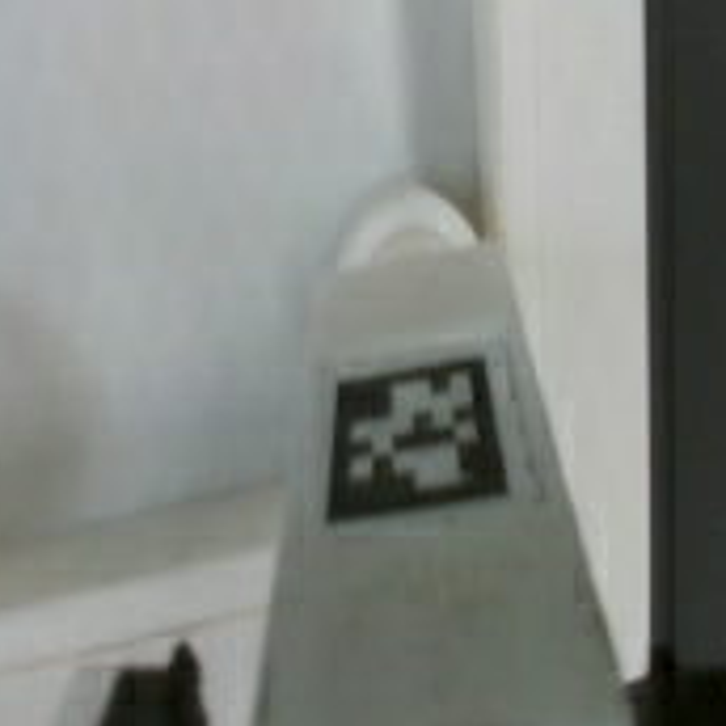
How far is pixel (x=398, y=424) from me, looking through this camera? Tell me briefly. 82 mm, roughly.
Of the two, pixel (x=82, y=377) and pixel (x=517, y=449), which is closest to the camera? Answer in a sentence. It's pixel (x=517, y=449).
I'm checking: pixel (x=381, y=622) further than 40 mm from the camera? yes
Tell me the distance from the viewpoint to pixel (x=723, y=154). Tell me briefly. Depth: 156 mm.
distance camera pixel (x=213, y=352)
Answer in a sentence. I'd estimate 151 mm.
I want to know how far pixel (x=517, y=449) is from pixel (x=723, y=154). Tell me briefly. 109 mm or so.
